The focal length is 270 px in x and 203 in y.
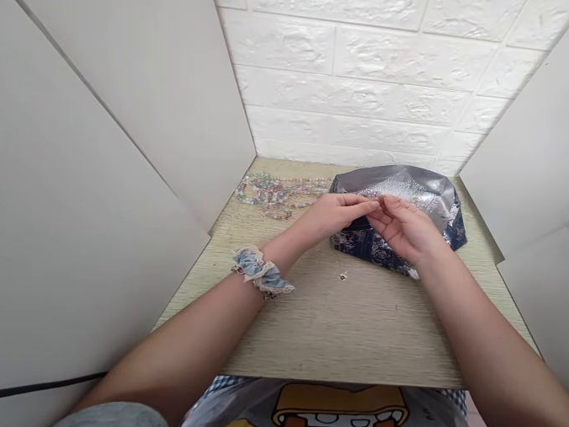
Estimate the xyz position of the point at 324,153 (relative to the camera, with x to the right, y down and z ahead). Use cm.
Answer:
(7.3, -14.7, 48.3)

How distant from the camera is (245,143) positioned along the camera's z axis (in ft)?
1.49

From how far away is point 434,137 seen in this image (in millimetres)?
385

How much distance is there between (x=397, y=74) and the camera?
1.001ft

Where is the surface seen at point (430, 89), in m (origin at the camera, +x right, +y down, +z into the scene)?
(0.195, -0.225, 0.312)

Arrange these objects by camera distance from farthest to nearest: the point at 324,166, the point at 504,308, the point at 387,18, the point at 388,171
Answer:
the point at 324,166
the point at 388,171
the point at 504,308
the point at 387,18

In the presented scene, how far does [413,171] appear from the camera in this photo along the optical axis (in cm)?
40.1

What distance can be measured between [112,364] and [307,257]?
203 millimetres

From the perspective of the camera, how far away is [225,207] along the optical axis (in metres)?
0.44

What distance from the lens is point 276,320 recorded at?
0.32 meters

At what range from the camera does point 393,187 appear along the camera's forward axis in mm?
419

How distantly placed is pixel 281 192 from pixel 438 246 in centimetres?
25.9

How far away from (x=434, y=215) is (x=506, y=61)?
0.29 m

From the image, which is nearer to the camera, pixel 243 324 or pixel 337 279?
pixel 243 324

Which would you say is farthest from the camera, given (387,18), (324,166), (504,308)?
(324,166)

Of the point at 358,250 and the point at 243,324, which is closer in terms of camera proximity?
the point at 243,324

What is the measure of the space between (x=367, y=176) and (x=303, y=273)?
21.7cm

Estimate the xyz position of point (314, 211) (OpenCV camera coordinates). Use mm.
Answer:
(33, -3, 298)

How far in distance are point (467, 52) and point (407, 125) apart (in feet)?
0.47

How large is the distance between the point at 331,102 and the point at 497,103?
0.788 feet

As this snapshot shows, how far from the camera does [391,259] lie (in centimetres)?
32.5

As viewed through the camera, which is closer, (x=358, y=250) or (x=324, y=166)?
(x=358, y=250)

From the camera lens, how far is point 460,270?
26.2 cm
